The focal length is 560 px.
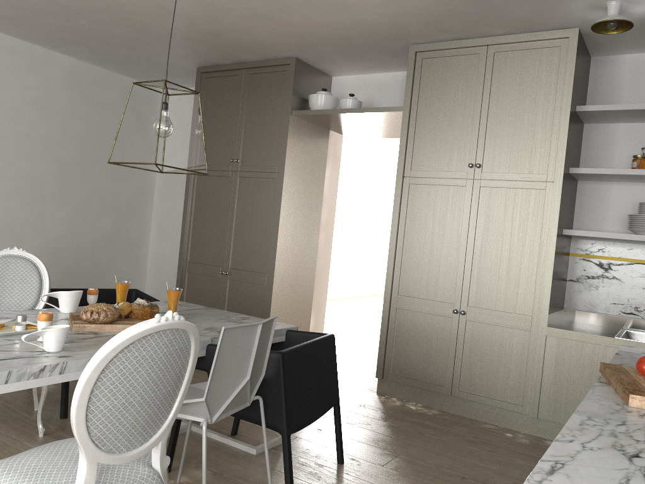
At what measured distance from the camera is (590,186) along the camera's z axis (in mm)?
3620

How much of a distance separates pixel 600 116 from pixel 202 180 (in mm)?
3057

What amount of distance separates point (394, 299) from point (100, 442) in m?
2.62

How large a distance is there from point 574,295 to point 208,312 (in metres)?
2.34

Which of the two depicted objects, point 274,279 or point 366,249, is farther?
point 366,249

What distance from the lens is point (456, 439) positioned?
3075 mm

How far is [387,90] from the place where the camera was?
443cm

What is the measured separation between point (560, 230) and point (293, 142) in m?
2.06

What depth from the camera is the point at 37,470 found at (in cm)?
142

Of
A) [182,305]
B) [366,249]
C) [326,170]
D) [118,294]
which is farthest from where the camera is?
[366,249]

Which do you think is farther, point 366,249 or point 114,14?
point 366,249

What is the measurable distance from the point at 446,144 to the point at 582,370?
62.3 inches

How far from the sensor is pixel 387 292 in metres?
3.77

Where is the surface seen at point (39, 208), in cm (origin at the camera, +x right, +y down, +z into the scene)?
(-244, -29, 481)

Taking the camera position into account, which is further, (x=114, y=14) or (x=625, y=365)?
(x=114, y=14)

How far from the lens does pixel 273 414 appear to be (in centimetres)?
213

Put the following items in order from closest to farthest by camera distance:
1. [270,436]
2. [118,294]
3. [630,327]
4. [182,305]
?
[118,294] < [270,436] < [182,305] < [630,327]

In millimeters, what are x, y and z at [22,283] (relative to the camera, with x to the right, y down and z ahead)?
(-1510, 211, 2817)

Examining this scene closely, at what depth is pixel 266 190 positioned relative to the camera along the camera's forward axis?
440cm

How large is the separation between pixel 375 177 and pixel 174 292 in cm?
779

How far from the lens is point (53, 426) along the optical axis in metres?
2.69

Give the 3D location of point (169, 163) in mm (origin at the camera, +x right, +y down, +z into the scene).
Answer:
(-724, -372, 2649)

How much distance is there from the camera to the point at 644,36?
324cm
